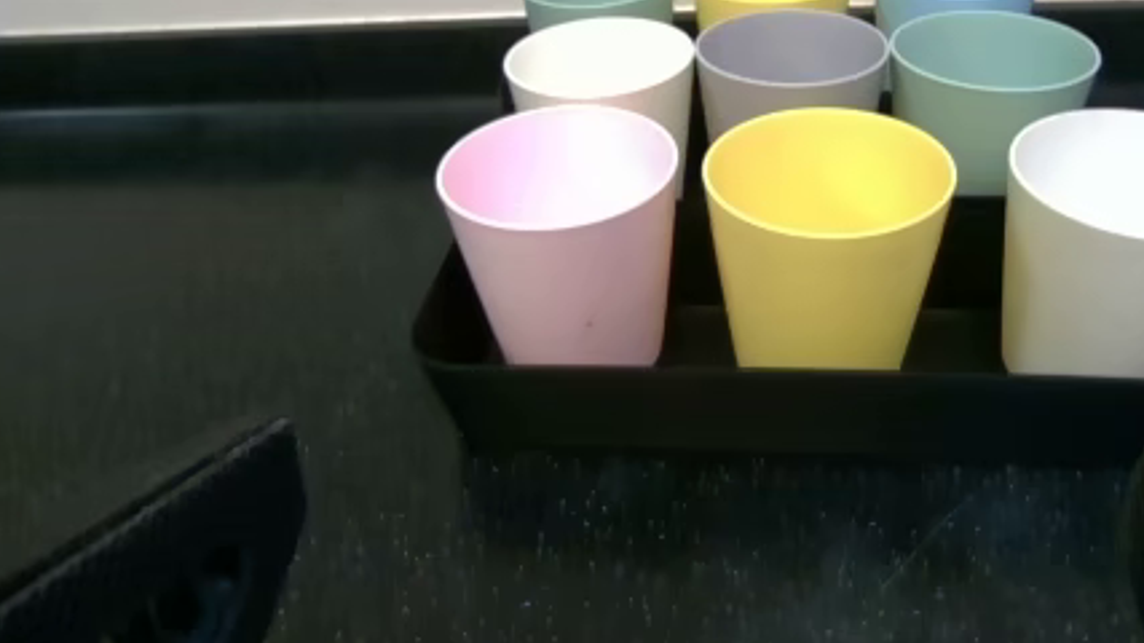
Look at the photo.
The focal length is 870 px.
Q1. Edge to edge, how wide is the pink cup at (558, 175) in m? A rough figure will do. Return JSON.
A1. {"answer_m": 0.06}

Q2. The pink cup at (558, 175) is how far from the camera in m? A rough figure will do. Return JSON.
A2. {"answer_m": 0.29}

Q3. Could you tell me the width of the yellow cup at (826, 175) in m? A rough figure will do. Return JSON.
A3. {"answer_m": 0.06}

